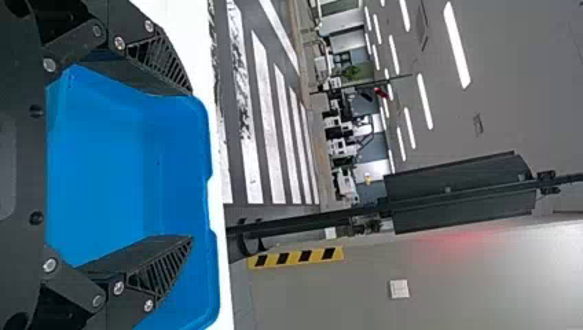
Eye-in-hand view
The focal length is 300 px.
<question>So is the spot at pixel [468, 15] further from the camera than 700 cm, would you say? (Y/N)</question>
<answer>N</answer>
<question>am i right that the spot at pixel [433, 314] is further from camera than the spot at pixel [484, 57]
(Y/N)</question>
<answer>N</answer>
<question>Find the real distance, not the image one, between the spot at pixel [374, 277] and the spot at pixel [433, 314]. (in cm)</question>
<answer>Around 47 cm.</answer>
